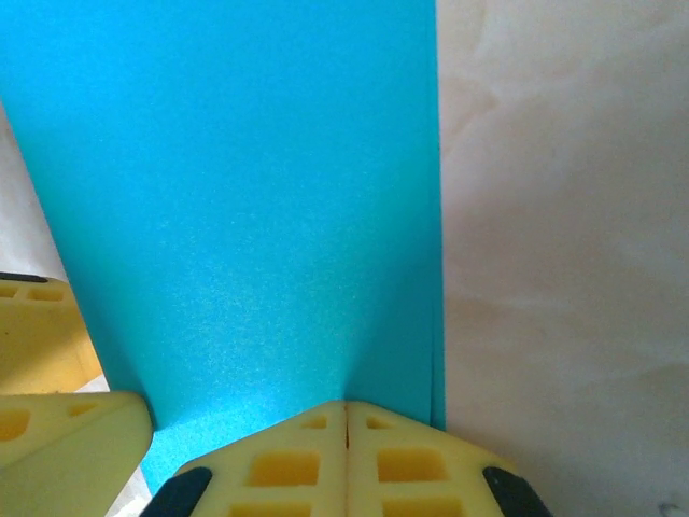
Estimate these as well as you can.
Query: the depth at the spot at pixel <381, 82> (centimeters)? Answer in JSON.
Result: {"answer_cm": 6.3}
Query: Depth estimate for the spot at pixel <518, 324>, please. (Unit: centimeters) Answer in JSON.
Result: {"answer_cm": 6.4}
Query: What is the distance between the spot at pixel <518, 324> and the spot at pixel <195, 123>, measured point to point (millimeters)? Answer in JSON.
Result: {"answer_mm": 67}
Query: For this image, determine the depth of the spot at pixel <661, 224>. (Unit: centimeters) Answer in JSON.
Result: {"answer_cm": 4.9}
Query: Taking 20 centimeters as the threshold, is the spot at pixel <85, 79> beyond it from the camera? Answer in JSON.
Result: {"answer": false}
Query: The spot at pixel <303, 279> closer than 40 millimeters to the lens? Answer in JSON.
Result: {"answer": false}
